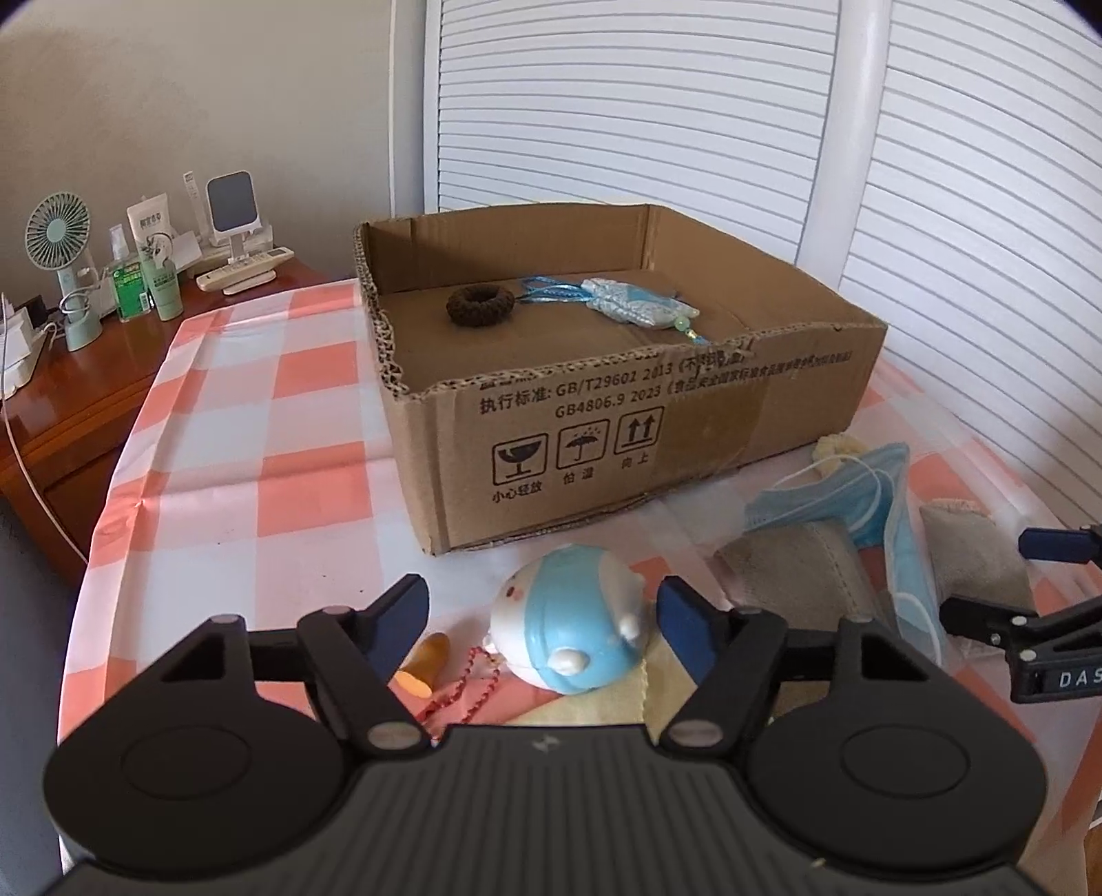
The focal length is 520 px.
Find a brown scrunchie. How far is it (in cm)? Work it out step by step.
Position in the image: (479, 303)
Edges: (446, 310), (516, 300)
Apparent size = sqrt((516 - 446)^2 + (310 - 300)^2) = 71 px
Real size ≈ 4.5 cm
Distance from the camera = focal length * real size / apparent size = 520 * 4.5 / 71 = 33.0 cm
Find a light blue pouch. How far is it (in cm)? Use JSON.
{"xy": [636, 303], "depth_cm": 30.3}
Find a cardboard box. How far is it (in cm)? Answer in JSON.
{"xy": [660, 427], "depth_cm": 19.9}
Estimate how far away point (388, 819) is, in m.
0.04
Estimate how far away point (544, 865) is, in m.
0.04
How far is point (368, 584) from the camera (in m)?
0.19
